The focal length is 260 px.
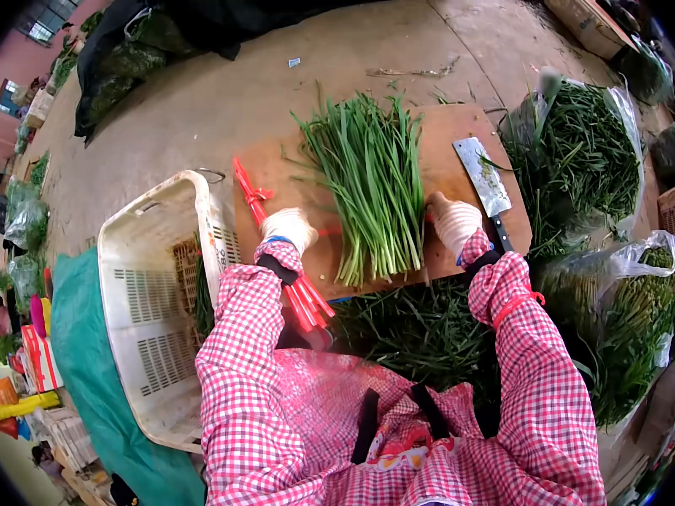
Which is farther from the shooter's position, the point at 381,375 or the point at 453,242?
the point at 381,375

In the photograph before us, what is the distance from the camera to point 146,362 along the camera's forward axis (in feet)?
1.92

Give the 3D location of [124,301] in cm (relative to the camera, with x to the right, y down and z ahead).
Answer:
(-64.3, 14.4, 57.8)

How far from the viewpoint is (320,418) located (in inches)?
14.57

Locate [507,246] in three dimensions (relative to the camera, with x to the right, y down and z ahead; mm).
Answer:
(332, -14, 429)

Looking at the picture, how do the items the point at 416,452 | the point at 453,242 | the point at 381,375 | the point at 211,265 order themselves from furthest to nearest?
1. the point at 381,375
2. the point at 211,265
3. the point at 453,242
4. the point at 416,452

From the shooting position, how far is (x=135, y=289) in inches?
25.16

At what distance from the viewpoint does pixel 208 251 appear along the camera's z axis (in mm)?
463

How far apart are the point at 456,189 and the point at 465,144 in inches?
4.29

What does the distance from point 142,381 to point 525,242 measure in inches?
42.06

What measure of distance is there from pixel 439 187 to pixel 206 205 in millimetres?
472

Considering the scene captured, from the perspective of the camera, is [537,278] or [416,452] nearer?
[416,452]

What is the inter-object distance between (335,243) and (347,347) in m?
0.37

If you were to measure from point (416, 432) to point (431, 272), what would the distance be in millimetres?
297

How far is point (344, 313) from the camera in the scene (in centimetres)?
73.9

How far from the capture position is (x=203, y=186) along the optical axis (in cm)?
48.3

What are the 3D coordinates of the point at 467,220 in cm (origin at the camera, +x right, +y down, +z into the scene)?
(21.0, -5.3, 38.1)

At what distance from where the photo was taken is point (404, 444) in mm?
341

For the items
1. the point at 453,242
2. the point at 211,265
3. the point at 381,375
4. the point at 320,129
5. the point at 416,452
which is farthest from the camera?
the point at 381,375

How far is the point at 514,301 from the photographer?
0.28 metres

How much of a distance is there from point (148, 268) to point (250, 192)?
1.726ft

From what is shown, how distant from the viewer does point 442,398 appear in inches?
18.96
